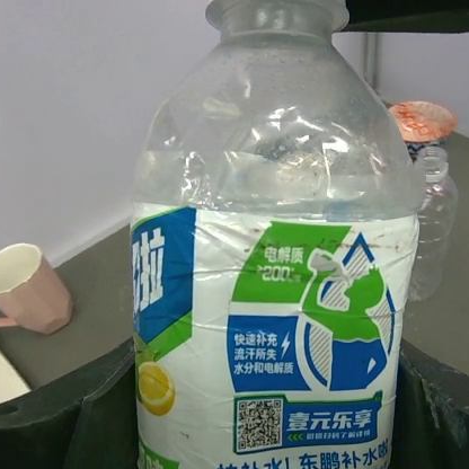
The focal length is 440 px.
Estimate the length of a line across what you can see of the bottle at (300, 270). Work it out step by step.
Real span ~ 5.3 cm
Endpoints: (133, 270), (410, 270)
Apparent span = 410 - 133 = 277 px
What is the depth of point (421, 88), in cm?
86.2
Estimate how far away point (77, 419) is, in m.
0.074
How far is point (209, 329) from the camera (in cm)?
7.8
